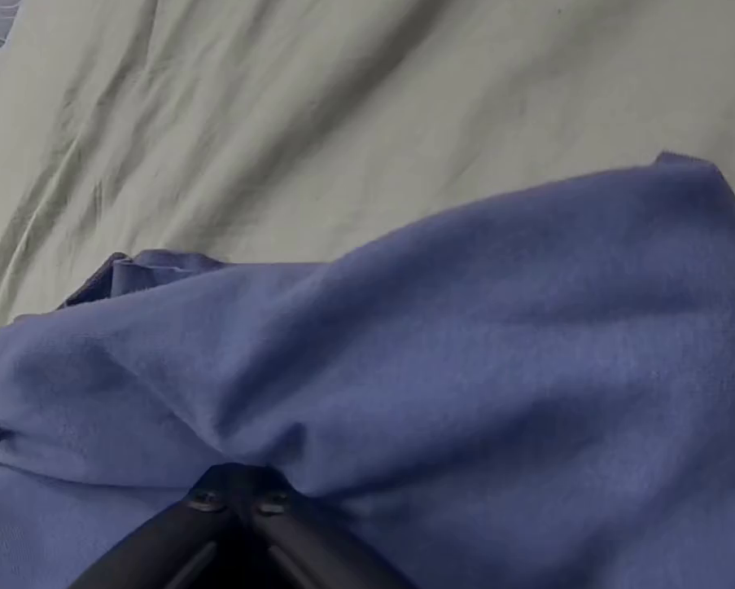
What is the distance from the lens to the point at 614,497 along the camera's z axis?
80mm

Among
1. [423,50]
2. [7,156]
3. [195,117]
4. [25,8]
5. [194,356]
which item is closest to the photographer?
[194,356]

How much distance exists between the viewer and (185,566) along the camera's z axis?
66 mm

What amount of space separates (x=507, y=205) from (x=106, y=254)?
0.598 feet

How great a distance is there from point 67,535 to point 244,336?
0.292 feet

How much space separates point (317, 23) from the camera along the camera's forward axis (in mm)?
155

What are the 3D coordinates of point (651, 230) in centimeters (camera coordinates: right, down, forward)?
(5.8, -1.2, 8.4)

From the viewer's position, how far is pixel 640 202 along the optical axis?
85 mm

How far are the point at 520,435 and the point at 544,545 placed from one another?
0.080 feet

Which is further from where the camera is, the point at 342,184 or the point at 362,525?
the point at 342,184

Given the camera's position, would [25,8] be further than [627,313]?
Yes

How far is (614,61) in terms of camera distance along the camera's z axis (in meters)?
0.101

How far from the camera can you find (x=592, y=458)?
8.5cm

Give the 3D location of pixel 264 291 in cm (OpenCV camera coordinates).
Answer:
(-2.4, -0.1, 10.7)

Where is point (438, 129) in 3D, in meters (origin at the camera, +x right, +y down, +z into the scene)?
(0.021, -0.044, 0.123)

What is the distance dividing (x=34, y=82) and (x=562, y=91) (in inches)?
20.55

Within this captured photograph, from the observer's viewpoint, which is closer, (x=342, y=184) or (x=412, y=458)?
(x=412, y=458)

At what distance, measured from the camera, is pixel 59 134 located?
269 millimetres

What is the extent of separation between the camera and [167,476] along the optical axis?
0.110 m

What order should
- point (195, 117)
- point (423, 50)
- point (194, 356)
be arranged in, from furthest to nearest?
point (195, 117) → point (423, 50) → point (194, 356)

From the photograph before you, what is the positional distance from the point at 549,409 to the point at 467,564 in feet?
0.122

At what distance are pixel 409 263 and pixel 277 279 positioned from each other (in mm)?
33

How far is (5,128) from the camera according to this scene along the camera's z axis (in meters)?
0.407
